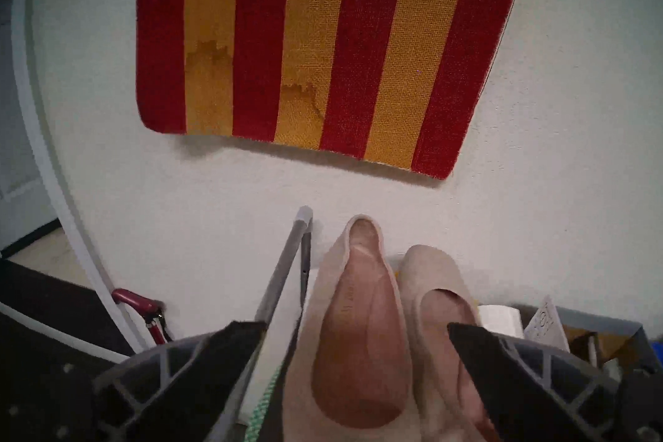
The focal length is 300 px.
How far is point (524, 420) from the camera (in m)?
0.072
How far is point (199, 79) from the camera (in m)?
0.280
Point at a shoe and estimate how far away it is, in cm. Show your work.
Pixel: (349, 409)
Edges: (283, 393), (412, 384)
Span in the image = sqrt((412 - 283)^2 + (393 - 384)^2) = 129 px
Actual span: about 8.2 cm
Depth = focal length * actual span / span in the image = 300 * 8.2 / 129 = 19.1 cm
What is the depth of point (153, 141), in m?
0.353
